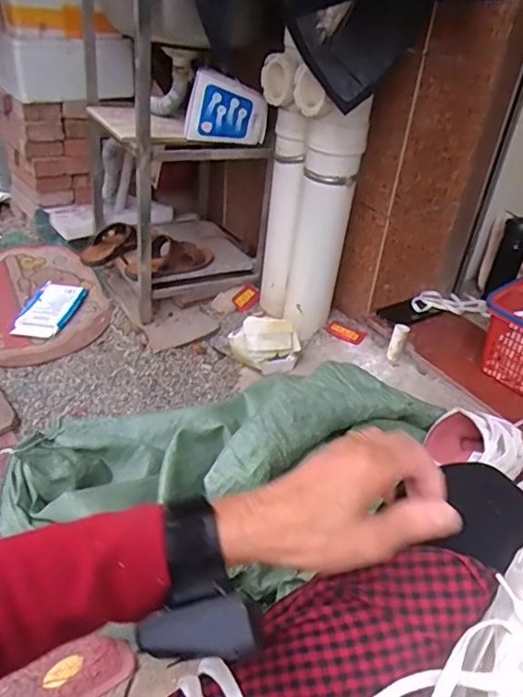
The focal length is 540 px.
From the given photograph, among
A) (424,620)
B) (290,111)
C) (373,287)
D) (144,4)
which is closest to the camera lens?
(424,620)

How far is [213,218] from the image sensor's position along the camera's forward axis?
5.551 feet

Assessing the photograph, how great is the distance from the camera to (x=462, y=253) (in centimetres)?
126.5

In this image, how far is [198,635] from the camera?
0.309 metres

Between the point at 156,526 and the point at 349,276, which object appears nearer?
the point at 156,526

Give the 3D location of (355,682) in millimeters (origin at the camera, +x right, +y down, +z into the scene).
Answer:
(61, 218, 354)

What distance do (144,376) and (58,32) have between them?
0.990 m

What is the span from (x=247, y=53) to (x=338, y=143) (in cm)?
29.0

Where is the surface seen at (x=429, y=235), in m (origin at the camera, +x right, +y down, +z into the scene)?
(0.378, -0.255, 1.230)

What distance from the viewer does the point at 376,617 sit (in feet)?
1.201

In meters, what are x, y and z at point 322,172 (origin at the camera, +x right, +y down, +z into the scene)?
(0.121, -0.346, 1.073)

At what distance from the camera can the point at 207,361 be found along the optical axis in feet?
4.153

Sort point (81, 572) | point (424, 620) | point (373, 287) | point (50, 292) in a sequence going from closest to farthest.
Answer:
point (81, 572)
point (424, 620)
point (373, 287)
point (50, 292)

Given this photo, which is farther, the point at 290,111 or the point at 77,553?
the point at 290,111

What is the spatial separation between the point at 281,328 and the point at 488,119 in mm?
594

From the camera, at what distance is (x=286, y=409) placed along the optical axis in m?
0.850

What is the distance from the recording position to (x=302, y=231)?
119.0cm

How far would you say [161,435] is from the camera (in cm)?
104.6

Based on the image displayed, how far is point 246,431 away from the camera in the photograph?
83.3 centimetres

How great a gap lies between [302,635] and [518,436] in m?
0.615

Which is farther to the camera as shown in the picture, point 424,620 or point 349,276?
point 349,276

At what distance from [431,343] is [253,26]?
0.748m

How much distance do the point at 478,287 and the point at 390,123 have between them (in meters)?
0.526
